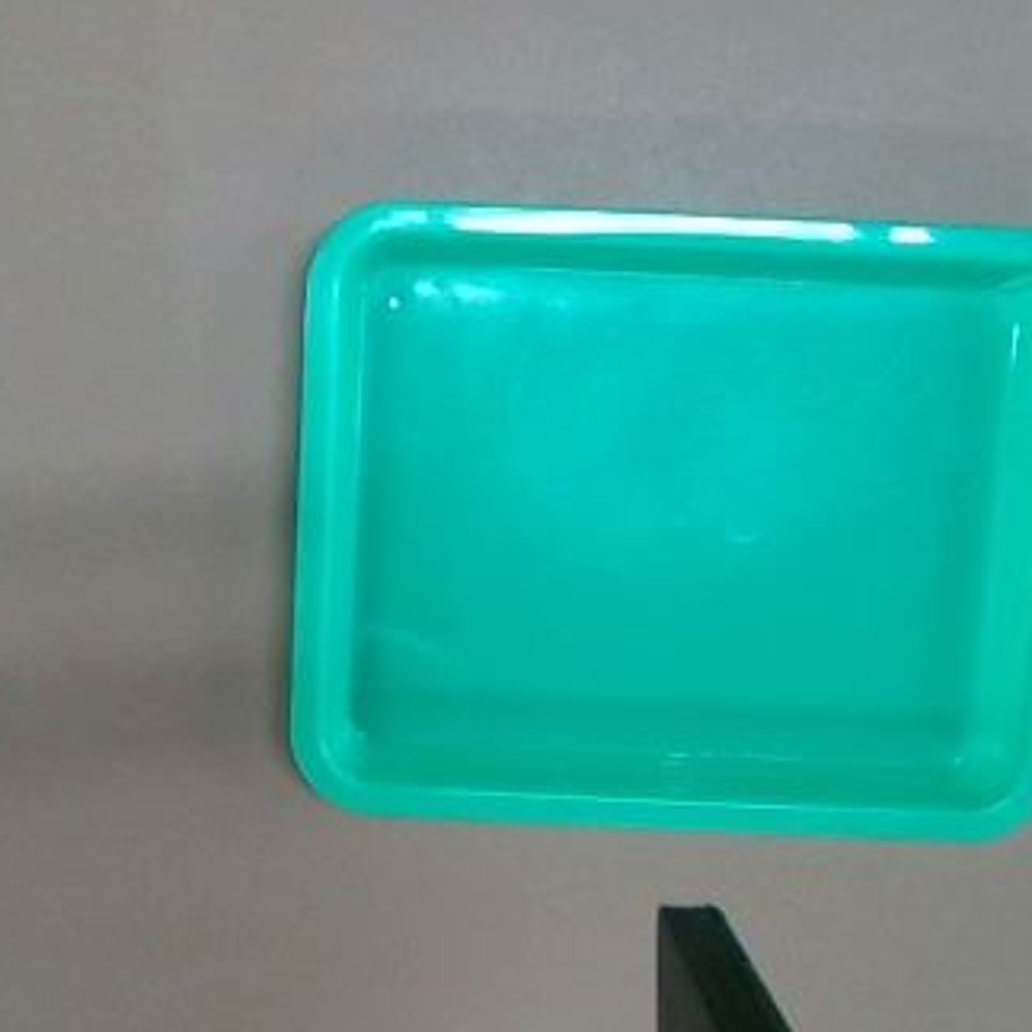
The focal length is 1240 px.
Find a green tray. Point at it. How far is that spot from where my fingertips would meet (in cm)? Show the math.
Where the fingertips would meet: at (293, 931), depth ≈ 16.4 cm
Green tray: at (691, 509), depth ≈ 54.5 cm
Forward = object depth − fingertip depth = 54.5 − 16.4 = 38.1 cm
Right of the fingertips ≈ 15.0 cm
Down from the fingertips ≈ -4.7 cm
Total distance = √(forward² + right² + down²) = √(38.1² + 15.0² + (-4.7)²) = 41.2 cm
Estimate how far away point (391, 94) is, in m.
0.53
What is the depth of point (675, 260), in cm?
52.5
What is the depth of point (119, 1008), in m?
0.58
